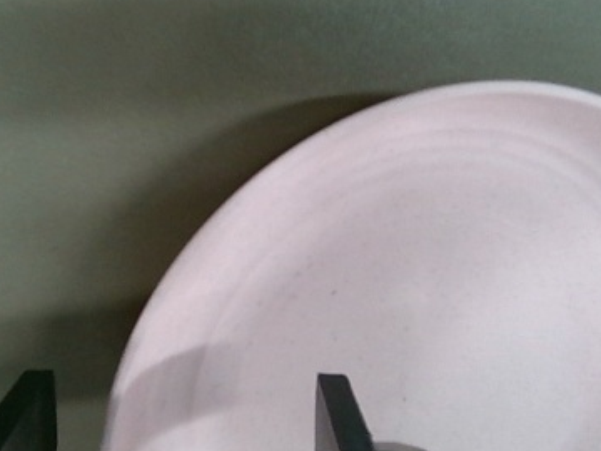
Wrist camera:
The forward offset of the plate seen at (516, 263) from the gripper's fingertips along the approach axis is 4 cm.
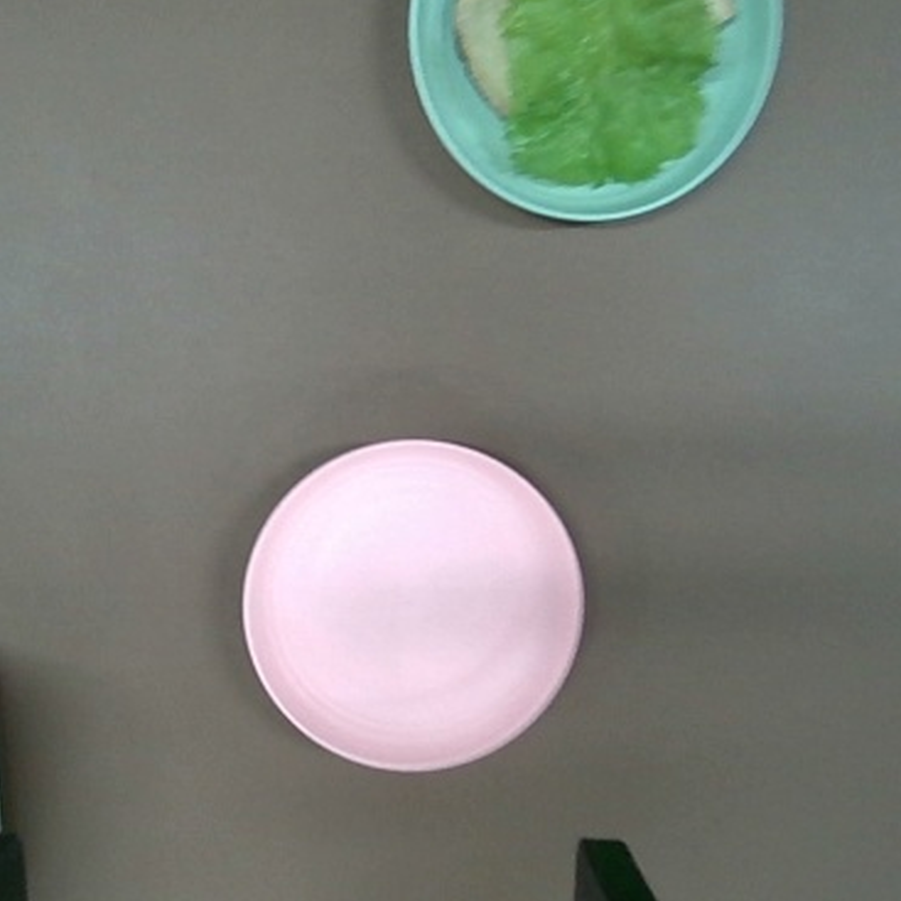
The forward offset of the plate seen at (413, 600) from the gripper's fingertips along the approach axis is 42 cm.
